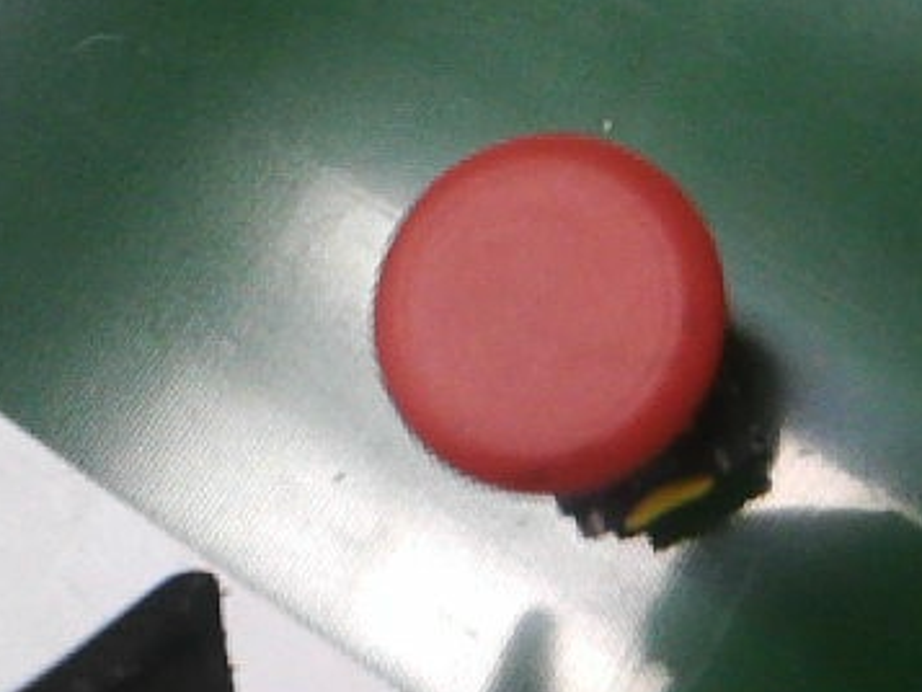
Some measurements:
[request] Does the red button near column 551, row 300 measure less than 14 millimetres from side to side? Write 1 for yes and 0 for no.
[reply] 0
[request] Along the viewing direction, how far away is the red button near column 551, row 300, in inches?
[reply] 4.9
